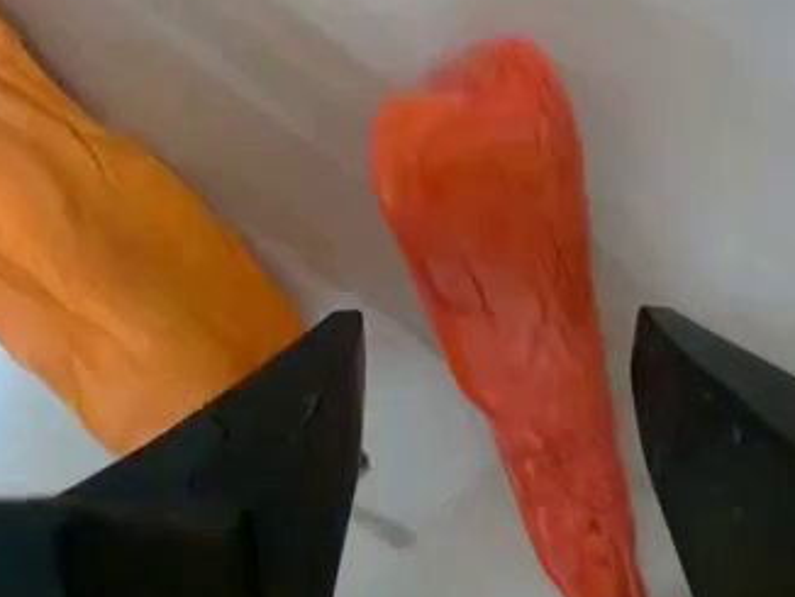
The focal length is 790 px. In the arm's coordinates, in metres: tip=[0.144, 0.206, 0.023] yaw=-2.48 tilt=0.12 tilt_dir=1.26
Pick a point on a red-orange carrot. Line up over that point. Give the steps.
Red-orange carrot: at (496, 293)
Where the gripper would land: (506, 291)
Error right in the picture ≈ -0.001 m
Error up in the picture ≈ 0.000 m
Picture right, in the arm's axes = (cos(yaw), sin(yaw)) = (cos(-2.48), sin(-2.48)) = (-0.789, -0.614)
Picture up, in the arm's axes = (-sin(yaw), cos(yaw)) = (0.614, -0.789)
Move = error right * picture right + error up * picture up = -0.001 * (-0.789, -0.614) + 0.000 * (0.614, -0.789) = (0.001, 0.001) m
New position = tip + move = (0.144, 0.206) + (0.001, 0.001) = (0.145, 0.207) m
Distance to move = sqrt(0.001^2 + 0.001^2) = 0.001 m
Lined up already (within 0.02 m)? 0.001 < 0.02, so yes
